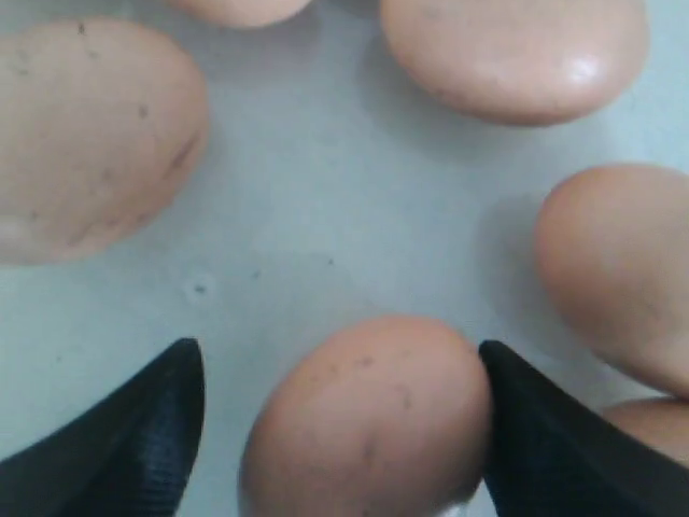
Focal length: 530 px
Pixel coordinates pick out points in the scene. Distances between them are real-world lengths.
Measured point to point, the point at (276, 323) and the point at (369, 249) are 3.0 cm apart.
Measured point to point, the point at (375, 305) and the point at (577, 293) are 4.9 cm apart.
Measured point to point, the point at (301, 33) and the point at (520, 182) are 6.9 cm apart.
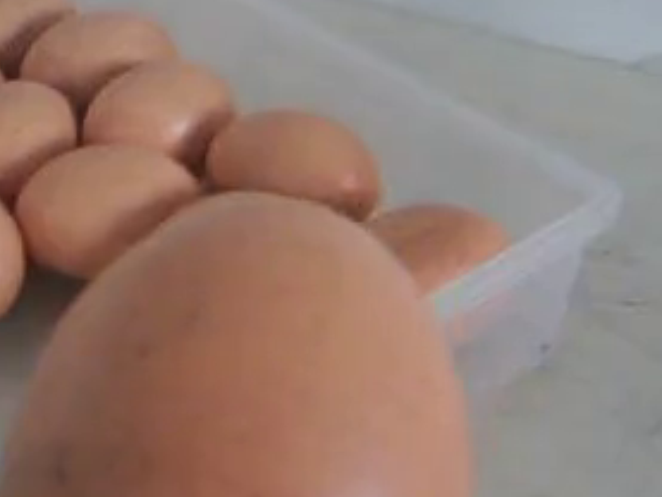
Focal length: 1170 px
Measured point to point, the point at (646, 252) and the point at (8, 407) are 21.6 cm apart.
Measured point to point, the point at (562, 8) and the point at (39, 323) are 25.7 cm apart.
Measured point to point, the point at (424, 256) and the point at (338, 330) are 23.0 cm apart.
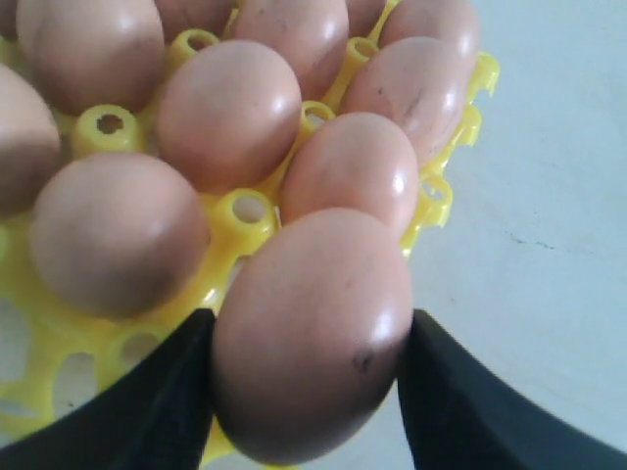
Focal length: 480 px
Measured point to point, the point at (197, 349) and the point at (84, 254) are 3.9 cm apart.
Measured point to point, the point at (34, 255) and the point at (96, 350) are 2.9 cm apart.
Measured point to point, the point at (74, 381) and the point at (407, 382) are 10.0 cm apart.
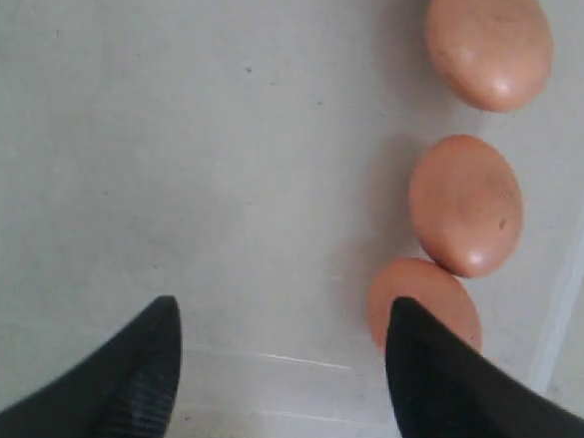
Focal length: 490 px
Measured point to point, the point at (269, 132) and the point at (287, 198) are 2.8 cm apart.
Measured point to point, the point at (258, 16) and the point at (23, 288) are 13.5 cm apart.
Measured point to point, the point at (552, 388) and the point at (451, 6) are 20.8 cm apart.
